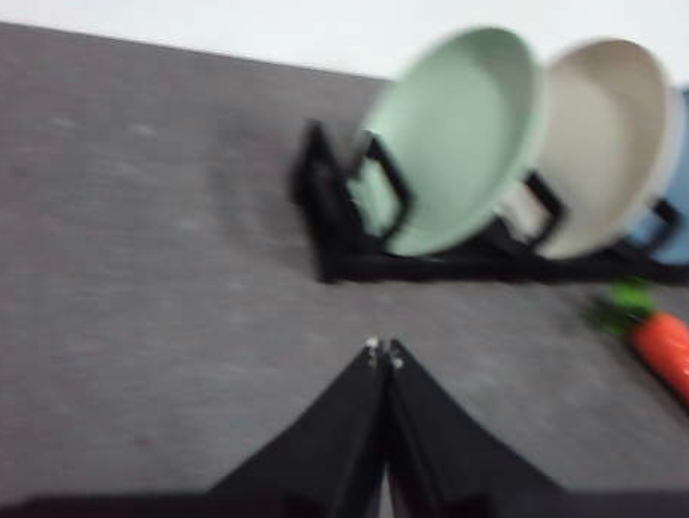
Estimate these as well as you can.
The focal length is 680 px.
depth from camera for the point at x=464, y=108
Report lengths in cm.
Approximately 56.6 cm.
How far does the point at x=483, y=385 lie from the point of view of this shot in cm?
The depth is 47.7 cm.
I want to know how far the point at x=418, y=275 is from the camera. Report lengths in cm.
The depth is 54.7 cm.
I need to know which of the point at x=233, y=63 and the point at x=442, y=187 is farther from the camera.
It's the point at x=233, y=63.
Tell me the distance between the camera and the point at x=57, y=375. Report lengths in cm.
Close to 39.2 cm.
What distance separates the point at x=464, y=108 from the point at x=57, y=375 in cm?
Around 36.8 cm.
